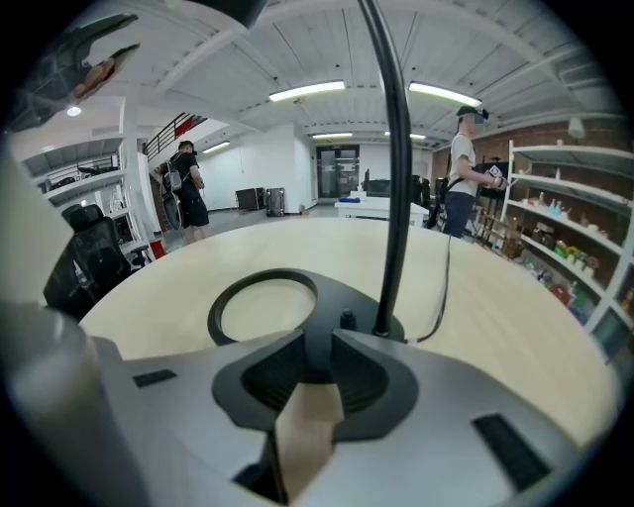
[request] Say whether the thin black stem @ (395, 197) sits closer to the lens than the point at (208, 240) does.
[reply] Yes
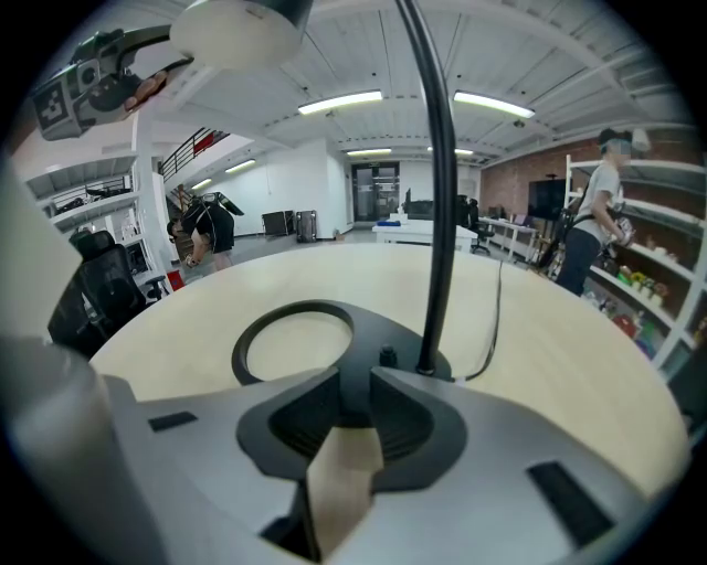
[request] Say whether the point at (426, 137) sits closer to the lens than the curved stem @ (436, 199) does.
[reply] No
